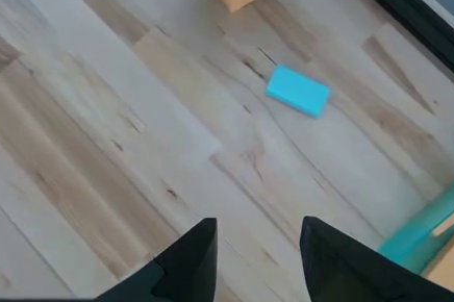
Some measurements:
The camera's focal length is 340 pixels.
If the blue block seen at (301,93) must end up exactly halfway across the photo, which way does it travel, right or left?

left

In a left-to-right scan of the image, is the blue block seen at (301,93) met after or before the midpoint?

after

